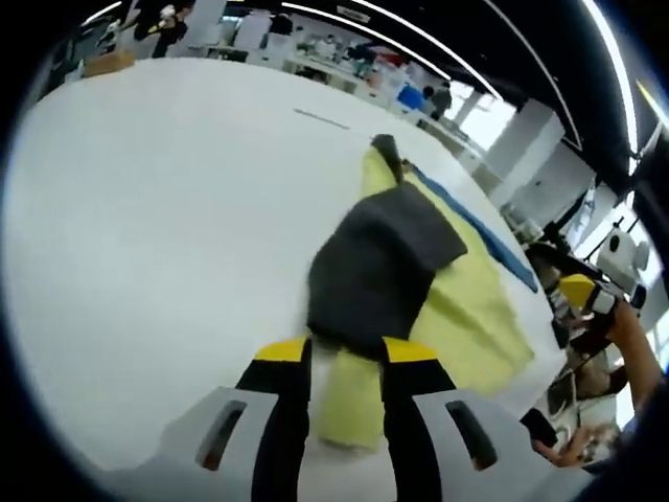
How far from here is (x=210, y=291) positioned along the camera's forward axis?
0.402ft

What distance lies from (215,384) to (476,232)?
424mm

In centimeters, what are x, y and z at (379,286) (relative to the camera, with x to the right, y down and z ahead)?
(2.8, 3.0, 16.8)

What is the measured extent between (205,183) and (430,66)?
21.777 feet

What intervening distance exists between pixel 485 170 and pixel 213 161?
152.83 inches

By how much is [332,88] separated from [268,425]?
1.09 metres

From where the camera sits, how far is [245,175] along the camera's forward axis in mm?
208

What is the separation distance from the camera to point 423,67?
4.18m

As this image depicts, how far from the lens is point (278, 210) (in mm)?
197

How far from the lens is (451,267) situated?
25.8cm

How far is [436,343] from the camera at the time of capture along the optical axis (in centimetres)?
17.0

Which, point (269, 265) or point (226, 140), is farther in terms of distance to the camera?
point (226, 140)

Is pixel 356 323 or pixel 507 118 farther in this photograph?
pixel 507 118

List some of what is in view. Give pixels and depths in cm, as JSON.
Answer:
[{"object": "white table", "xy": [156, 230], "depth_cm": 12.7}, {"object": "yellow garment", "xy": [476, 303], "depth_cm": 22.8}]

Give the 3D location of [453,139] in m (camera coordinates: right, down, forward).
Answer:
(1.480, -1.446, 2.486)

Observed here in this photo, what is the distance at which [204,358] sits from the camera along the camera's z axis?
9.5 centimetres

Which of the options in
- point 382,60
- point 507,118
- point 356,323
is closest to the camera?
point 356,323

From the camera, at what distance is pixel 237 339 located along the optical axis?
11.2 centimetres
